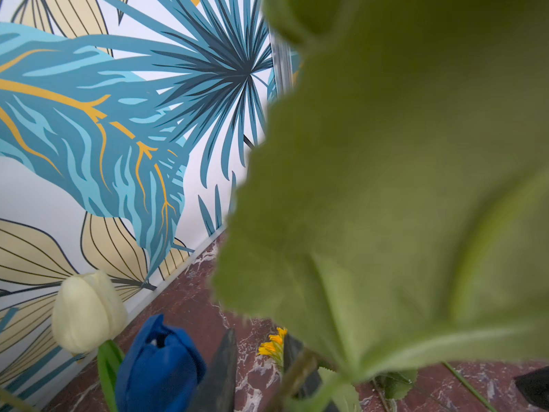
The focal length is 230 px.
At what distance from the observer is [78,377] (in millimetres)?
376

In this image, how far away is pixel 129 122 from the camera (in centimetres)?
37.8

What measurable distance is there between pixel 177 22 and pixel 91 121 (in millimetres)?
220

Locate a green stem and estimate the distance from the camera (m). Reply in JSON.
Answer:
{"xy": [294, 375], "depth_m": 0.070}

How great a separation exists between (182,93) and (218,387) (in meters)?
0.480

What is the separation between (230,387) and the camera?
0.076 metres

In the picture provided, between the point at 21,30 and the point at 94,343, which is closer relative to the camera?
the point at 94,343

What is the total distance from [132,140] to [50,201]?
14.8 centimetres

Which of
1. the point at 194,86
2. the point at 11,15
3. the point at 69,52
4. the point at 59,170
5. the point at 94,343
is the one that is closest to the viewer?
the point at 94,343

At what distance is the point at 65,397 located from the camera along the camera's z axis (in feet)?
1.169

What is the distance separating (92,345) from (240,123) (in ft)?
1.717

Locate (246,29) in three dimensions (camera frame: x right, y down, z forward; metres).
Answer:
(-0.063, -0.370, 0.510)

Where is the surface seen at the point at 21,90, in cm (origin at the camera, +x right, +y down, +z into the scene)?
(-32.2, -13.7, 27.0)

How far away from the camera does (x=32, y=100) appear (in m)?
0.279

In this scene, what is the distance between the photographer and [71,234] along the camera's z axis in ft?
1.158

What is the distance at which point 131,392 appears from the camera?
86 millimetres

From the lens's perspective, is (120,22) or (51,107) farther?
(120,22)

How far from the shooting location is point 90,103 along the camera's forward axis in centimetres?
32.9
